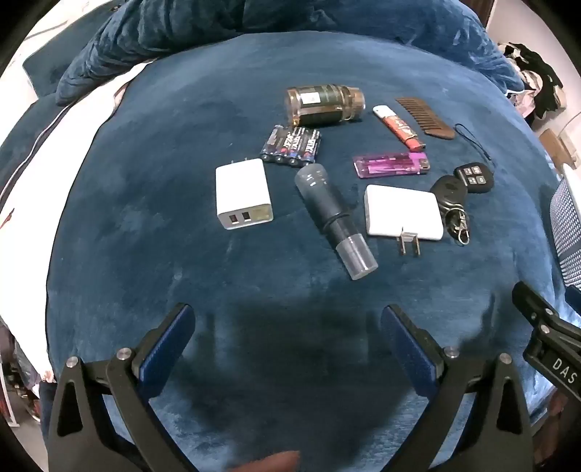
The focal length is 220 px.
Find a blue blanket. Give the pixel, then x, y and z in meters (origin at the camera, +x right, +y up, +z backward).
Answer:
(146, 218), at (-0.133, 0.023, -0.177)

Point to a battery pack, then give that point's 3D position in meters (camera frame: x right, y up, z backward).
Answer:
(291, 146), at (0.002, 0.090, -0.194)

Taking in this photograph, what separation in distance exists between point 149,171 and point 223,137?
90 mm

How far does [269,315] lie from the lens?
0.144 m

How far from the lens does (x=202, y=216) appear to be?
0.175 meters

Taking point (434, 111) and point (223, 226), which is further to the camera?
point (434, 111)

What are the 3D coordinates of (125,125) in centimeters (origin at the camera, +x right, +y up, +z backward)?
(-26.6, 19.0, -25.3)

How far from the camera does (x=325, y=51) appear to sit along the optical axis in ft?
1.054

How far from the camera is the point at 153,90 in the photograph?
30.0 cm

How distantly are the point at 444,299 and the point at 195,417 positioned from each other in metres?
0.205

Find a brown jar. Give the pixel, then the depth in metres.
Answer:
(324, 105), 0.195 metres

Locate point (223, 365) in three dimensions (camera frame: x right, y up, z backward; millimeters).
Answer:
(-44, -83, -130)

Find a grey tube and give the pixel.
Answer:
(332, 214)

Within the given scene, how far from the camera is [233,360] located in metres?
0.131

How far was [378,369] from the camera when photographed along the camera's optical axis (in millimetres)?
125

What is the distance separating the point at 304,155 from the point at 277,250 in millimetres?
91

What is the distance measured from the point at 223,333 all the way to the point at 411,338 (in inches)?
4.59

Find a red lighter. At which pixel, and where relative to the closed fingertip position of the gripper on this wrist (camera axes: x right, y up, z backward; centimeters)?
(398, 126), offset (12.3, 16.5, -7.4)

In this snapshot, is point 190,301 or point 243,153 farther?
point 243,153

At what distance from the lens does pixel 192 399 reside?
0.119 m

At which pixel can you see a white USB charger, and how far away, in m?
(242, 193), 0.159 m

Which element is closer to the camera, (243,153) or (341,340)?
(341,340)

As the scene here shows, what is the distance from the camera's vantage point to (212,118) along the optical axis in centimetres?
23.2
